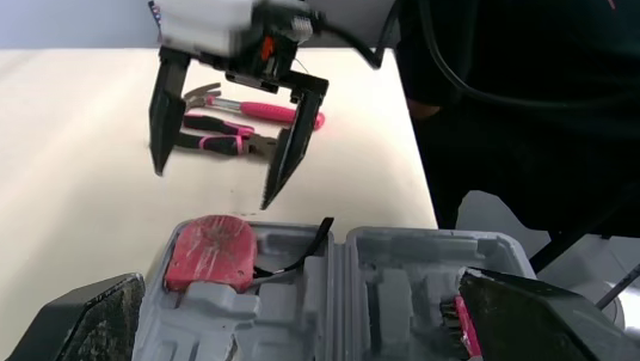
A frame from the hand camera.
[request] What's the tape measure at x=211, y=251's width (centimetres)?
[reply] Roughly 5.4 cm.
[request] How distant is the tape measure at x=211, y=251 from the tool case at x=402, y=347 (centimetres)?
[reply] Approximately 13.2 cm.
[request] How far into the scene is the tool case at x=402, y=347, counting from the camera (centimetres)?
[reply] The depth is 25.4 cm.
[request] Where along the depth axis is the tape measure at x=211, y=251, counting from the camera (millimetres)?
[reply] 311 mm or so.
